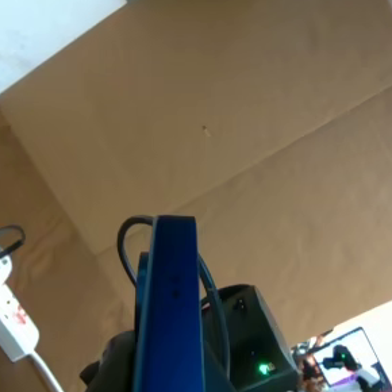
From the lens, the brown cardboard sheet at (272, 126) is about 35 inches away.
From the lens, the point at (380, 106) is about 35 inches away.
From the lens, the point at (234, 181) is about 37 inches away.
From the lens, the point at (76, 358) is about 28 inches away.
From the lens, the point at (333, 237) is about 37 inches away.
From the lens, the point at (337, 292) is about 38 inches away.
